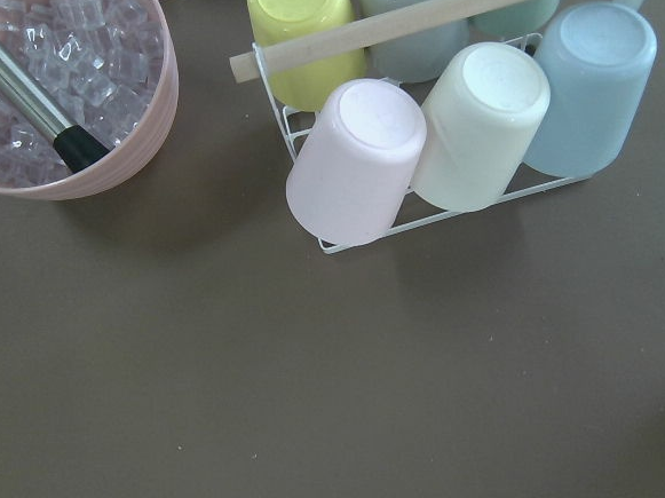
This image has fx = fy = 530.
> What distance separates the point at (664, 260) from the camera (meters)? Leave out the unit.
0.404
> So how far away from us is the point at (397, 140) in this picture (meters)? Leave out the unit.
0.278
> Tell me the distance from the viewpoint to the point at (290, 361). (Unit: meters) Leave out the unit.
0.411
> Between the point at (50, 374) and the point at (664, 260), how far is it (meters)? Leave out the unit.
0.488
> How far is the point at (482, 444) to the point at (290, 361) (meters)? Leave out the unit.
0.155
